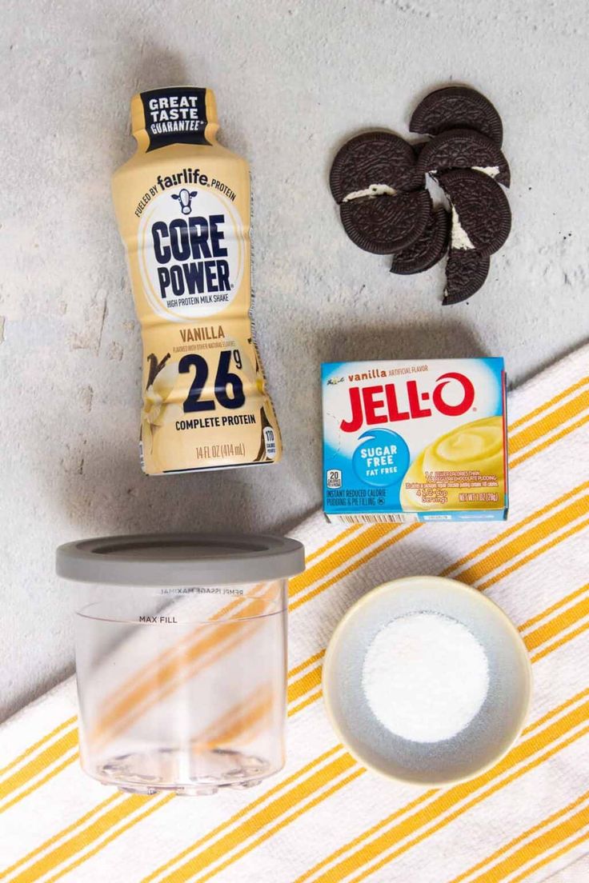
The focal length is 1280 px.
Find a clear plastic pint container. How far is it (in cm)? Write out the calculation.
Position in the image: (182, 658)
Opposite edges: (180, 792), (184, 534)
Span in pixels = √((184 − 180)² + (792 − 534)²) = 258 px
Real span ≈ 11.7 cm
Distance from the camera = focal length × real span / span in pixels = 1280 × 11.7 / 258 = 58.0 cm
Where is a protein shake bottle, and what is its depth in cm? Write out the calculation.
Position in the image: (192, 288)
Opposite edges: (170, 89), (213, 468)
Span in pixels = √((213 − 170)² + (468 − 89)²) = 381 px
Real span ≈ 17.7 cm
Distance from the camera = focal length × real span / span in pixels = 1280 × 17.7 / 381 = 59.5 cm
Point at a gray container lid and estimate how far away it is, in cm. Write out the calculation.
Position in the image: (179, 558)
Opposite edges: (56, 561), (303, 557)
Span in pixels = √((303 − 56)² + (561 − 557)²) = 247 px
Real span ≈ 10.7 cm
Distance from the camera = focal length × real span / span in pixels = 1280 × 10.7 / 247 = 55.4 cm
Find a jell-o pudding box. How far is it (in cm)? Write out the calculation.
Position in the image: (415, 440)
Opposite edges: (323, 443), (505, 436)
Span in pixels = √((505 − 323)² + (443 − 436)²) = 182 px
Real span ≈ 8.6 cm
Distance from the camera = focal length × real span / span in pixels = 1280 × 8.6 / 182 = 60.5 cm
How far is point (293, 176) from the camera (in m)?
0.644
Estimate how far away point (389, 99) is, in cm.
64.2
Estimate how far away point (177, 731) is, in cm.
57.8
